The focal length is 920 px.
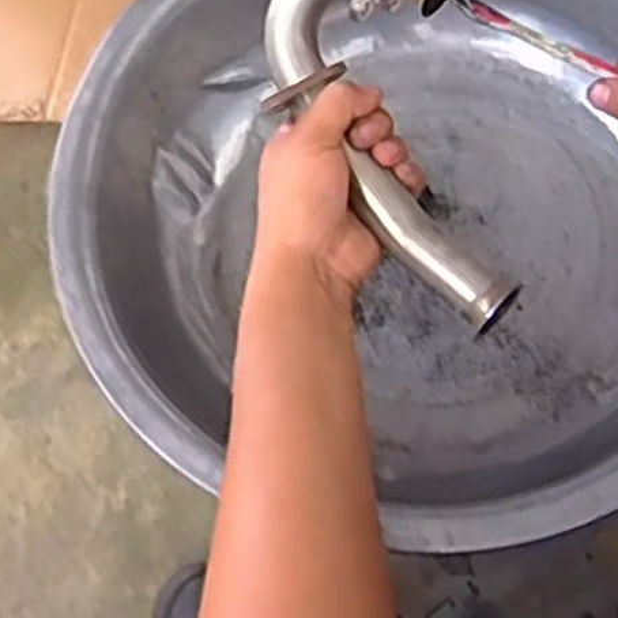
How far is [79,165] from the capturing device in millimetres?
650

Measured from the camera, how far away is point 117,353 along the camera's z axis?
0.61 metres

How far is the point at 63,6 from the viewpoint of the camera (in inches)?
53.02

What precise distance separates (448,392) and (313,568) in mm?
303

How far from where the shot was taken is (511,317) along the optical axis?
72.4cm

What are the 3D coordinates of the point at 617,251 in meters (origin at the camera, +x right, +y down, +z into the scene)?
(0.251, -0.046, 0.731)

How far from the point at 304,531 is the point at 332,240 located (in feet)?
0.49

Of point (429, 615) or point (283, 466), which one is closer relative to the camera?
point (283, 466)

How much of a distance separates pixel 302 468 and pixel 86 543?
0.69 meters

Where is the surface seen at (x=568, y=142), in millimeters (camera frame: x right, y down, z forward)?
(223, -143, 766)

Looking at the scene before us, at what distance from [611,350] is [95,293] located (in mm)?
379

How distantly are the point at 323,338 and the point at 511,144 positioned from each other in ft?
1.20

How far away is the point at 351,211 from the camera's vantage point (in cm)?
52.6

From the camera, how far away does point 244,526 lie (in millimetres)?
444

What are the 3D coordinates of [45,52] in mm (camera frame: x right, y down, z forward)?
(-368, -364, 1318)

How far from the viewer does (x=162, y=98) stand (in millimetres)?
722

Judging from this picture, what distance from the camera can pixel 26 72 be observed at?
4.284ft

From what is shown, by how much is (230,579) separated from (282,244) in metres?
0.16

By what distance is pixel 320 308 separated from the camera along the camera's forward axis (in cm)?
49.1
